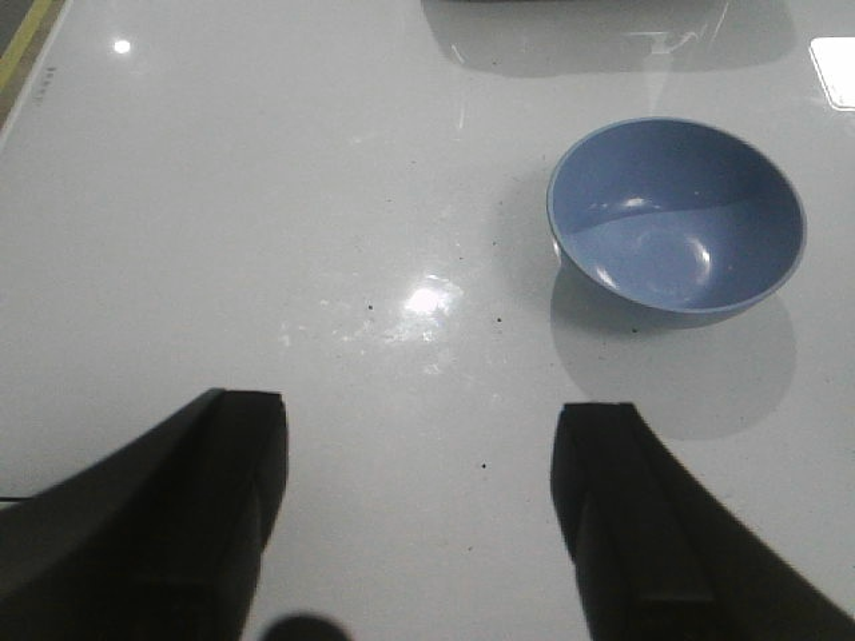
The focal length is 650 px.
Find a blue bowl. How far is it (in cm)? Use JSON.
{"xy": [672, 212], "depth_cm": 41.0}
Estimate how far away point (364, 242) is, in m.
0.42
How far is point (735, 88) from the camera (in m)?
0.47
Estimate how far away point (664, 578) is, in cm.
7.5
